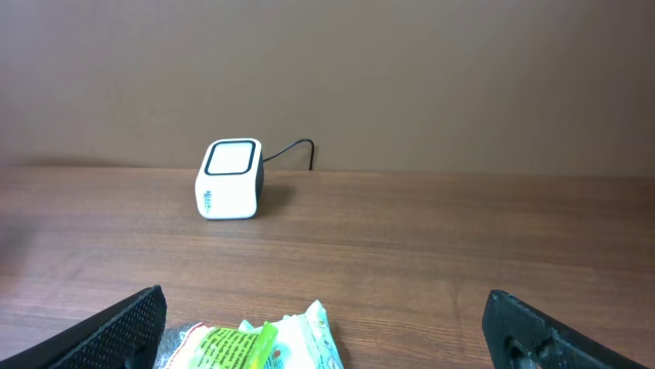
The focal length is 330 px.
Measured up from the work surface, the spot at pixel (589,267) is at 0 mm.
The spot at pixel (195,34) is 250 mm above the work surface.
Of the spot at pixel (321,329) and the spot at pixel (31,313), the spot at pixel (321,329) is higher.
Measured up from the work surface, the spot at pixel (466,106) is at 120 mm.
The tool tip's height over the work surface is 184 mm.
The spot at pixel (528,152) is 39 mm above the work surface.
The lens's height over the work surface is 257 mm.
